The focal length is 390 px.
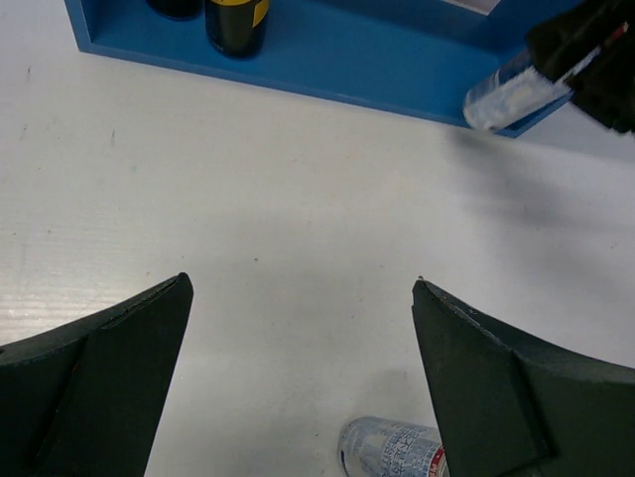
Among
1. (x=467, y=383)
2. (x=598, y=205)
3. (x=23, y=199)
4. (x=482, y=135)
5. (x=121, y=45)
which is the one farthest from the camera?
(x=598, y=205)

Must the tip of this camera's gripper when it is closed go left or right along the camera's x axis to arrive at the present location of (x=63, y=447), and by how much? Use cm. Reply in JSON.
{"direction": "left", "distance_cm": 4.4}

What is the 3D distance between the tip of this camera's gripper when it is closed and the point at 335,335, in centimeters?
20.7

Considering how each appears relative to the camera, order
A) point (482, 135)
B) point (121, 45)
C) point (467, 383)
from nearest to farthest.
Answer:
point (467, 383), point (121, 45), point (482, 135)

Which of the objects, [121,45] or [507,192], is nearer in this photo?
[121,45]

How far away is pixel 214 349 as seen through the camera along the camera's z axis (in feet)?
1.008

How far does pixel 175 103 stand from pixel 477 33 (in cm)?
43.4

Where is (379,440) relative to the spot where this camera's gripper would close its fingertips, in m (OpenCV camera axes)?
(0.049, 0.118, 0.114)

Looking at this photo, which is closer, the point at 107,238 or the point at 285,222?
the point at 107,238

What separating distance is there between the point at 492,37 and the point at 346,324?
1.547ft

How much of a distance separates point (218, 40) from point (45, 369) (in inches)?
14.39

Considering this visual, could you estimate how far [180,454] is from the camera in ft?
0.911

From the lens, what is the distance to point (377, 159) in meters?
0.422

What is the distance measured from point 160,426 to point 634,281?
22.76 inches

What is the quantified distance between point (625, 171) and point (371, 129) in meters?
0.422

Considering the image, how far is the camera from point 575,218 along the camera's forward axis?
50.2cm

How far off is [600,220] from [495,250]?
7.91 inches

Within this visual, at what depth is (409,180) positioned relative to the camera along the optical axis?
42.8 centimetres

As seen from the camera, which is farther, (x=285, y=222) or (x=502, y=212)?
(x=502, y=212)

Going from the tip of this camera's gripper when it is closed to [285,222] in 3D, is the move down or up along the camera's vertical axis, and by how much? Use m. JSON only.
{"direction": "up", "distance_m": 0.035}

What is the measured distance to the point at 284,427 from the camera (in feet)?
1.007

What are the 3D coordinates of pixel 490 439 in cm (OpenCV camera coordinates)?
(3.8, 4.3, 8.3)

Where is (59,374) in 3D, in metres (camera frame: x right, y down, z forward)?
(-0.049, 0.026, 0.074)

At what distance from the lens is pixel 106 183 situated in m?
0.319

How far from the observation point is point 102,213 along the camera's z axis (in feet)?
1.021

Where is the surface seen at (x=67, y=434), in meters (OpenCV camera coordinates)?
(-0.050, 0.039, 0.077)

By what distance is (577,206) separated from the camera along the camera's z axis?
1.675ft
